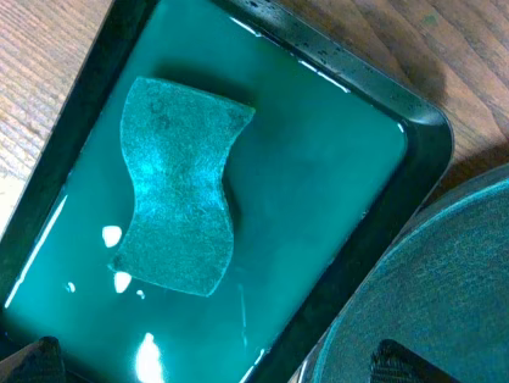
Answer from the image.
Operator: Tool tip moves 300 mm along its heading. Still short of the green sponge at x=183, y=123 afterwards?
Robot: no
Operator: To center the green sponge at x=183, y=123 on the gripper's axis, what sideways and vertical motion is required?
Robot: Go 17 mm left and 25 mm up.
